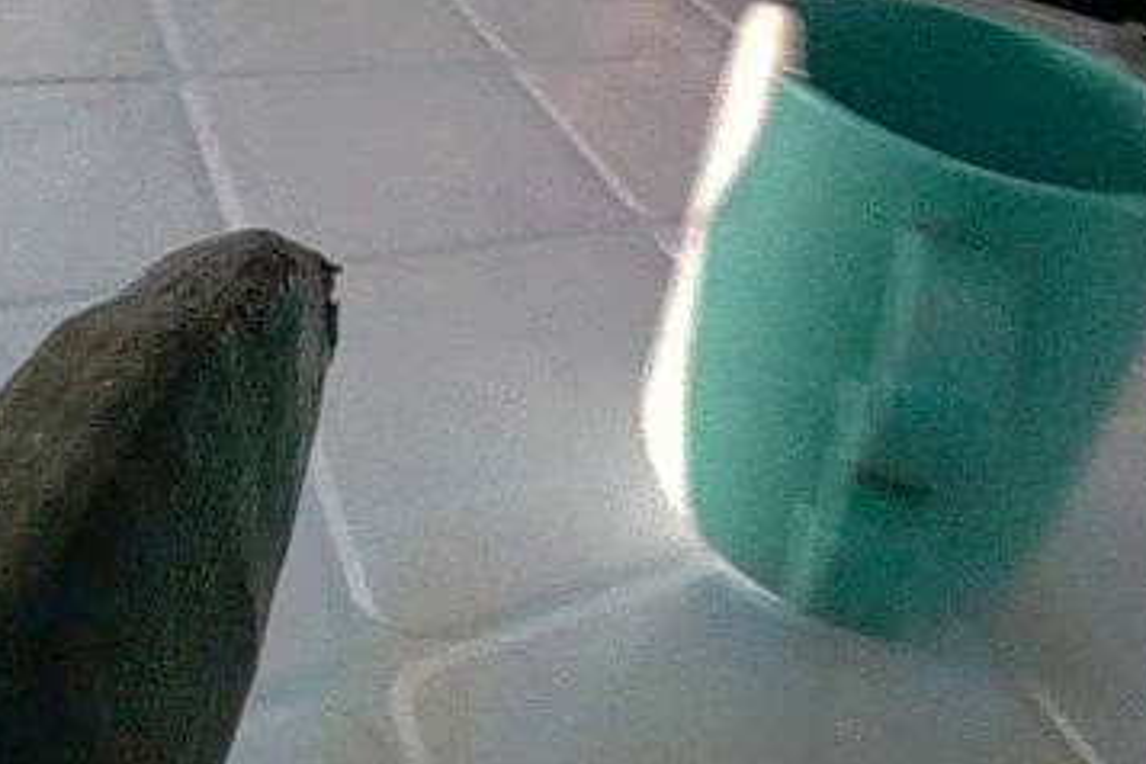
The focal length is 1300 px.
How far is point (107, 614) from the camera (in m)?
0.065
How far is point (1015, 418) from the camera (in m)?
0.189
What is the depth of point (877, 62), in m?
0.239
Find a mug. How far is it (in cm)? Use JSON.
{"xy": [945, 213], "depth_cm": 17.6}
